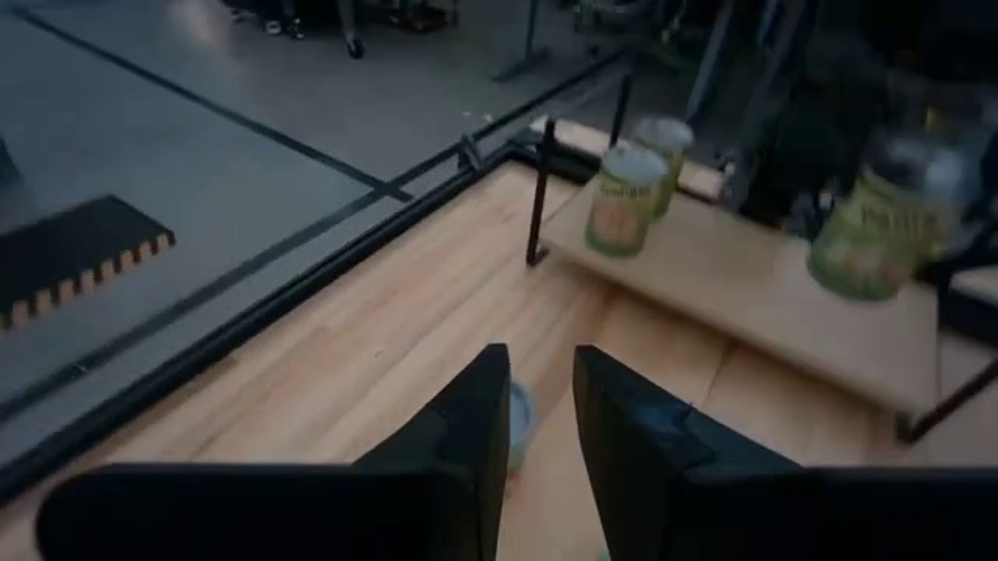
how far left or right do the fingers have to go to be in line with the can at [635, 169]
Roughly 121 millimetres right.
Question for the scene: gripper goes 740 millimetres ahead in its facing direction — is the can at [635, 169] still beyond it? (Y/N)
N
